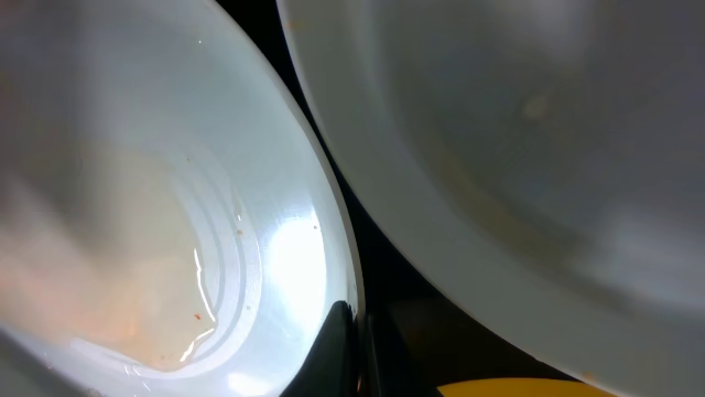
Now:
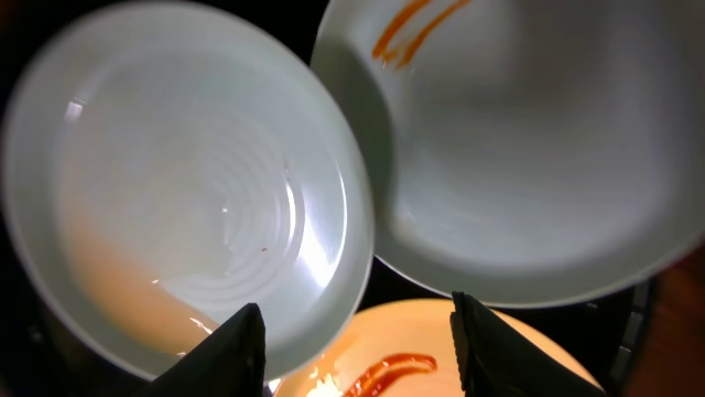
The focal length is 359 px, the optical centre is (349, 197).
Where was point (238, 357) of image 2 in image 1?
on the gripper
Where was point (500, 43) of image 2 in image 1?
out of view
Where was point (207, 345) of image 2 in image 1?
on the gripper
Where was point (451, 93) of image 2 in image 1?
out of view
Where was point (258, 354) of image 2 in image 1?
on the gripper
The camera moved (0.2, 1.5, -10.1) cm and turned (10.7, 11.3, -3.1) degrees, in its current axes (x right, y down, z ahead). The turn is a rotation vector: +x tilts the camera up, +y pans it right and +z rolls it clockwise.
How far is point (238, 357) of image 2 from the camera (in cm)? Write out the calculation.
In image 1: it moves with the camera, so can't triangulate
Estimated depth ≈ 7.5 cm
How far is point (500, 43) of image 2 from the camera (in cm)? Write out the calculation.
In image 1: out of view, so can't triangulate
Estimated depth ≈ 16.5 cm
